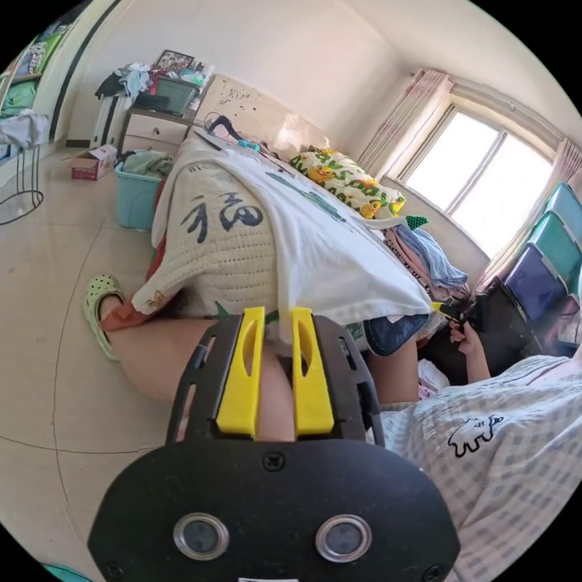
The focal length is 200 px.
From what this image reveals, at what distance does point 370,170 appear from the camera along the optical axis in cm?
251.6

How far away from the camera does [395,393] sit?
1.732 feet

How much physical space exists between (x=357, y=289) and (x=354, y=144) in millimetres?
3531

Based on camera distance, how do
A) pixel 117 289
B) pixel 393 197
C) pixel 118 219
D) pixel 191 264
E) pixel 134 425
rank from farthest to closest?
pixel 393 197 > pixel 118 219 > pixel 117 289 > pixel 134 425 > pixel 191 264

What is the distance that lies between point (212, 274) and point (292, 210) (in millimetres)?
199

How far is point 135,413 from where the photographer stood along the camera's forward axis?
408mm

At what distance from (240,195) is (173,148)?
205.0 cm

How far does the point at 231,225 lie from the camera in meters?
0.256

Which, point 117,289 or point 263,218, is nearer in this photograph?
point 263,218

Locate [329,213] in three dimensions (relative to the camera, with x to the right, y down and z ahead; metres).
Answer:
(0.119, -0.236, 0.590)

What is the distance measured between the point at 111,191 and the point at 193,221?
151.6 cm

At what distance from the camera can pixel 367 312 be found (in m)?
0.312

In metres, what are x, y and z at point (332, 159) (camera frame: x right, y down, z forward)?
(0.504, -1.527, 2.044)

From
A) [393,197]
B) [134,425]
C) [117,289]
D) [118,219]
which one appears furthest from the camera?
[393,197]

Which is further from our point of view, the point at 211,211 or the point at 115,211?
the point at 115,211

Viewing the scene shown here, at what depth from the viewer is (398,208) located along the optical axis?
1979 mm

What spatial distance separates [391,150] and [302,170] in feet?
4.693

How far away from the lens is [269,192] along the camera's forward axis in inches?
14.53

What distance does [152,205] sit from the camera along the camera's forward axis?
33.99 inches

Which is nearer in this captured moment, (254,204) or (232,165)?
(254,204)

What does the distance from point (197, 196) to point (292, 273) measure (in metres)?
0.234

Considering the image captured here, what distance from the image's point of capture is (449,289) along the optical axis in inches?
36.04

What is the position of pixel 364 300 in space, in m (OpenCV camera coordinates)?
(0.119, 0.015, 0.313)
